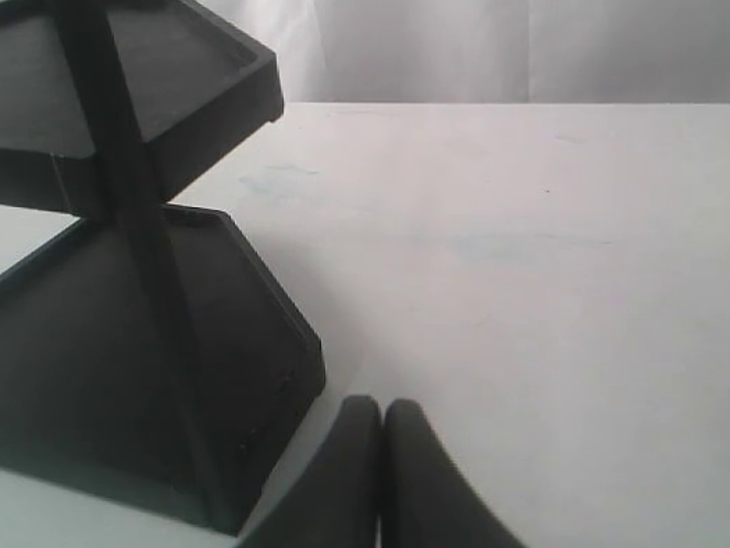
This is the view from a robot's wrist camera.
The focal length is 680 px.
Find the depth of point x=360, y=527. (in centimetres)
7.9

Need depth of point x=73, y=294 from the camera. (in centimetres)
42.6

How far back from the lens is point x=608, y=442 in centimetres?
32.1

Distance of point x=524, y=487 from the lens in centimetres?
30.8

Range to point x=620, y=447 in centimetres?
31.8

